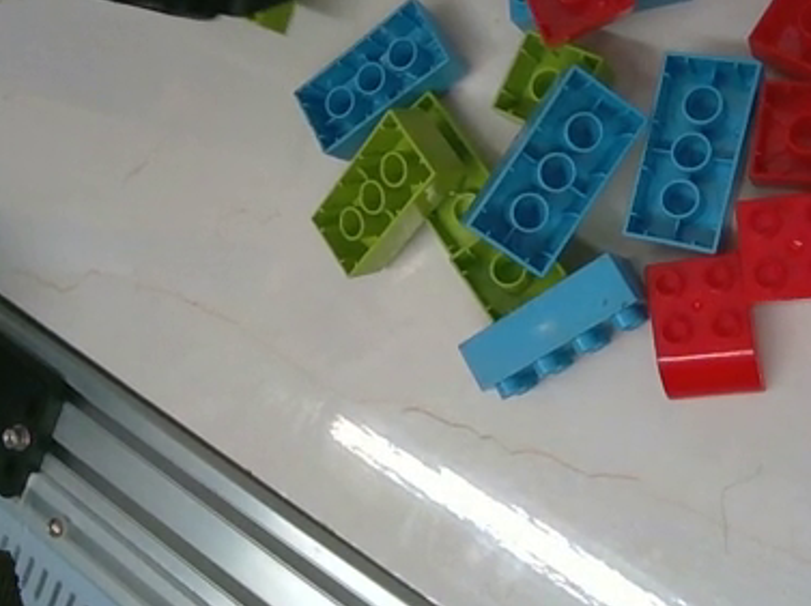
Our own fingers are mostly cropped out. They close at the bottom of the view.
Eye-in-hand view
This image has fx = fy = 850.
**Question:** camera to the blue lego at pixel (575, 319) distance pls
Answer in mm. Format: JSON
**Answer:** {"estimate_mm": 285}

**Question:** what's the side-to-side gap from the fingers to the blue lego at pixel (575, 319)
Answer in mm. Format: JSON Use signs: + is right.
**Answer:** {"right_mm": 49}

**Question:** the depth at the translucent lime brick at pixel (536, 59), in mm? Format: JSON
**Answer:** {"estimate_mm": 310}

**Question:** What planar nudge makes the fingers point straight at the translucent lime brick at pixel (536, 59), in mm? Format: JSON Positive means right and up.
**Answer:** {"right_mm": 39, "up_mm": 11}

